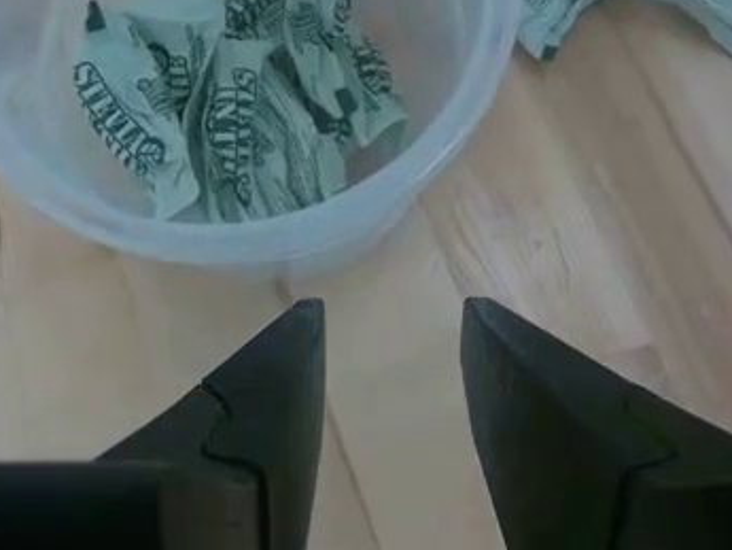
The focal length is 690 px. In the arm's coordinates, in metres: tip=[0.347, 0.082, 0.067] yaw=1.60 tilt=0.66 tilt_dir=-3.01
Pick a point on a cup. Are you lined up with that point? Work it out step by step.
Cup: pixel (285, 241)
Where the gripper would land, going straight down: (392, 364)
Offset right in the image ≈ -0.018 m
Offset up in the image ≈ 0.014 m
Image right, in the arm's axes = (cos(yaw), sin(yaw)) = (cos(1.60), sin(1.60)) = (-0.029, 1.000)
Image up, in the arm's axes = (-sin(yaw), cos(yaw)) = (-1.000, -0.029)
Move = offset right × image right + offset up × image up = -0.018 × (-0.029, 1.000) + 0.014 × (-1.000, -0.029) = (-0.013, -0.018) m
Goal = tip + move = (0.347, 0.082) + (-0.013, -0.018) = (0.334, 0.064) m
Distance to move = √((-0.013)² + (-0.018)²) = 0.022 m
Lined up (within 0.02 m)? 0.022 ≥ 0.02, so no
